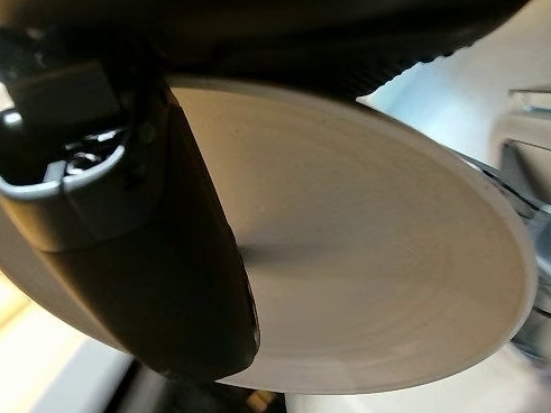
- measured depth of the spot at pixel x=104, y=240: 6 centimeters
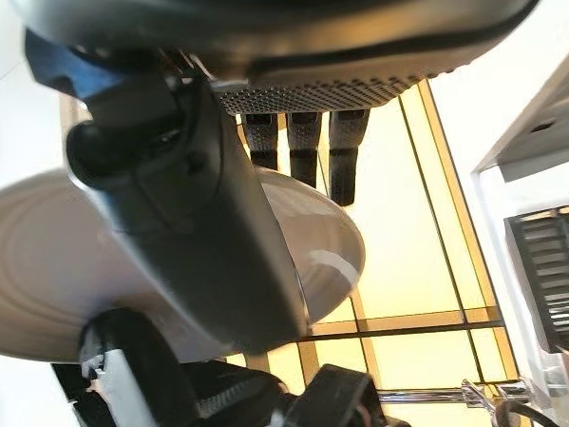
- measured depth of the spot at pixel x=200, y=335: 19 centimeters
